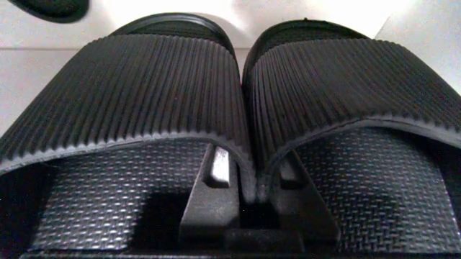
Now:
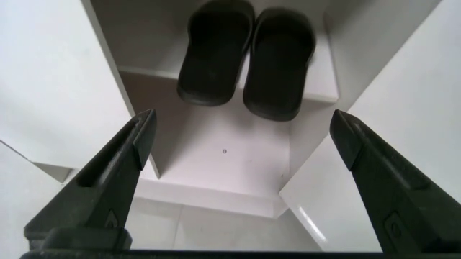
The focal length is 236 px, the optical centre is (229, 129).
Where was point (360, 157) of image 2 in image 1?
on the gripper
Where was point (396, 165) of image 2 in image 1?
on the gripper
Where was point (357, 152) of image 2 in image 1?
on the gripper
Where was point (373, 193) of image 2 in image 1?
on the gripper
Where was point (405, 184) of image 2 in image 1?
on the gripper
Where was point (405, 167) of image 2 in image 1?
on the gripper
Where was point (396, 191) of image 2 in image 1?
on the gripper
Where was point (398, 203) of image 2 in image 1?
on the gripper
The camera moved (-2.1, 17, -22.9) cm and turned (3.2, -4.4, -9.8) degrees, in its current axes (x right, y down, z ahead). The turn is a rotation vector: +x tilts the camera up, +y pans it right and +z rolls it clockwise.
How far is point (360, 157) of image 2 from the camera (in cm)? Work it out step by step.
Same point in image 1: it moves with the camera, so can't triangulate
Estimated depth ≈ 10.2 cm
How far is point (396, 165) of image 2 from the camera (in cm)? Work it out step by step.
Same point in image 1: it moves with the camera, so can't triangulate
Estimated depth ≈ 8.4 cm
